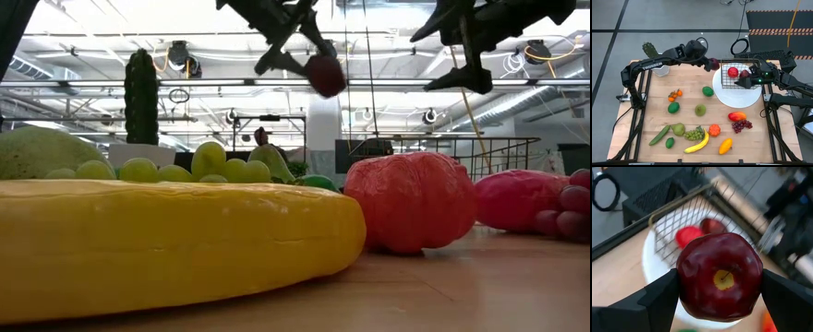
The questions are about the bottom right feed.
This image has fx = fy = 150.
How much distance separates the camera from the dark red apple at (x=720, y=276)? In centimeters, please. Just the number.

9.2

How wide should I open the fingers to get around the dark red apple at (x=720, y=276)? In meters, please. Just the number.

0.052

